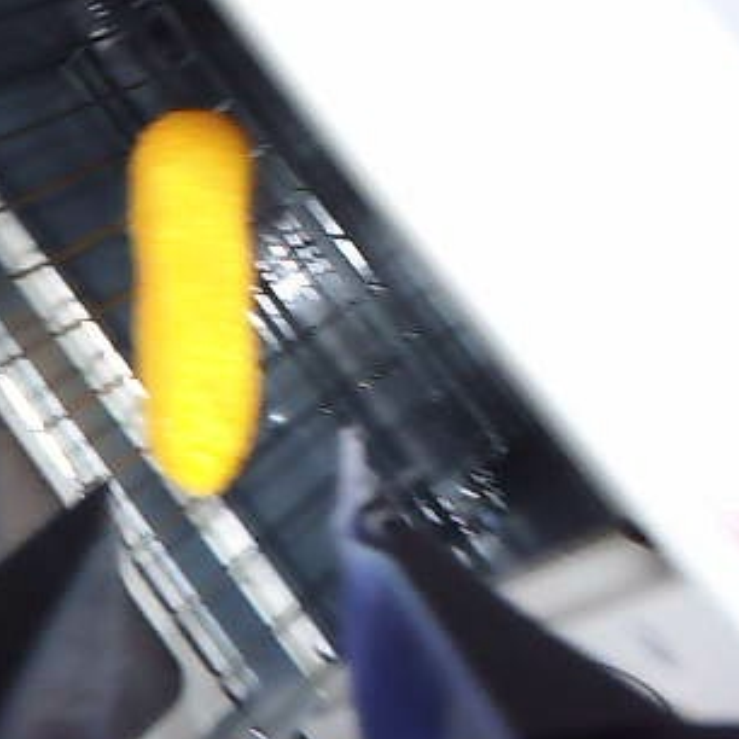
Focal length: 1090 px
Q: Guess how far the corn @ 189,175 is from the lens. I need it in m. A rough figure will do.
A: 0.34
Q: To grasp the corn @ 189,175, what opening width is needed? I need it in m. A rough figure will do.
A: 0.04
